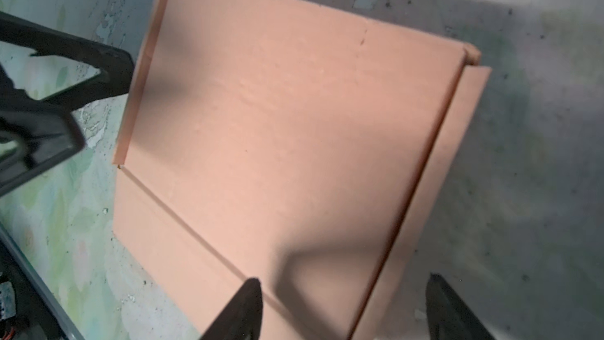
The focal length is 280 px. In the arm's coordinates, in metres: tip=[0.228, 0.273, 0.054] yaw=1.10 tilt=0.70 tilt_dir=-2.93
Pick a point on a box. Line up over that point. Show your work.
Box: at (298, 111)
Spot straight below the gripper: (336, 291)
Offset right in the picture ≈ -0.012 m
Offset up in the picture ≈ 0.058 m
Picture right, in the arm's axes = (cos(yaw), sin(yaw)) = (cos(1.10), sin(1.10)) = (0.454, 0.891)
Picture up, in the arm's axes = (-sin(yaw), cos(yaw)) = (-0.891, 0.454)
Move = offset right × picture right + offset up × picture up = -0.012 × (0.454, 0.891) + 0.058 × (-0.891, 0.454) = (-0.057, 0.016) m
Target = tip + move = (0.228, 0.273) + (-0.057, 0.016) = (0.171, 0.289) m
Distance to move = √((-0.057)² + 0.016²) = 0.059 m
Lined up before moving (within 0.02 m)? 0.059 ≥ 0.02, so no
